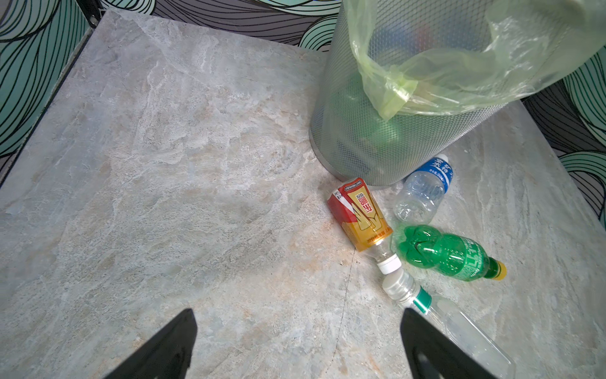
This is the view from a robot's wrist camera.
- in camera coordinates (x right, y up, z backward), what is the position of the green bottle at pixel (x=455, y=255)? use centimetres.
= (22.3, -8.1, -30.2)
